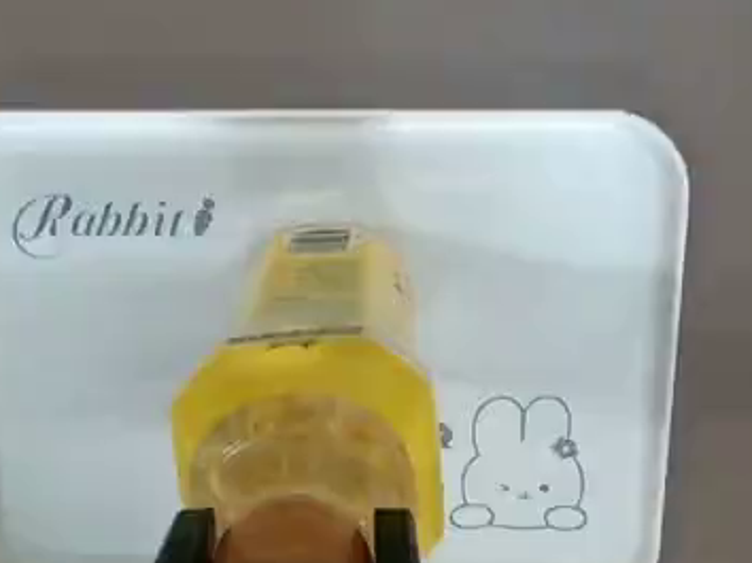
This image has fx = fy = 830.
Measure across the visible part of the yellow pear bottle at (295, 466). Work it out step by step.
Real size ≈ 5.8 cm
Edge pixels: (182, 483), (438, 445)
Apparent size = √((438 - 182)² + (483 - 445)²) = 259 px
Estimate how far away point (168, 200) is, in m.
0.339
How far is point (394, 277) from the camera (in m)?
0.302
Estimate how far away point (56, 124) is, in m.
0.335
